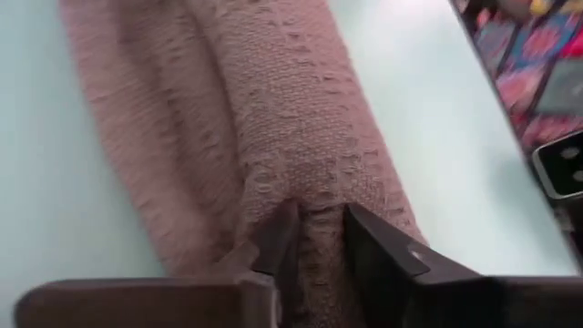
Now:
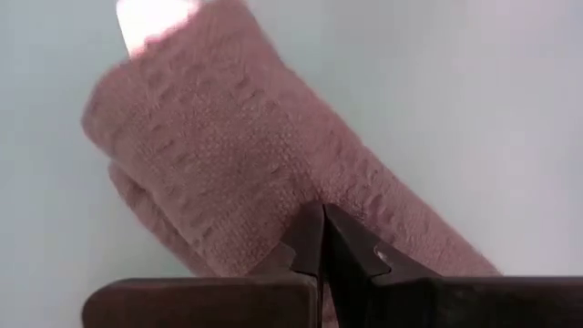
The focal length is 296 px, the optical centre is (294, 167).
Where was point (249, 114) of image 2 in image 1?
moved
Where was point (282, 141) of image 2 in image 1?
moved
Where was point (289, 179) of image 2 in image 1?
moved
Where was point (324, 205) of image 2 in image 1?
on the gripper
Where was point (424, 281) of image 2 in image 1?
on the gripper
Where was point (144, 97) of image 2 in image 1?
moved
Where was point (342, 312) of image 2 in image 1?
on the gripper
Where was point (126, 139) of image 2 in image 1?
moved
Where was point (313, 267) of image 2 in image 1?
on the gripper
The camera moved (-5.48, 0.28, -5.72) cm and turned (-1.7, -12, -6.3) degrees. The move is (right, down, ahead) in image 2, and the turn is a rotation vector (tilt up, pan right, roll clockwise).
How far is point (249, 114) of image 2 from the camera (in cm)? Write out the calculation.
In image 1: it moved, so can't triangulate
Depth ≈ 11.2 cm
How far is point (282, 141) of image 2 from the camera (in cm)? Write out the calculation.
In image 1: it moved, so can't triangulate
Depth ≈ 11.1 cm
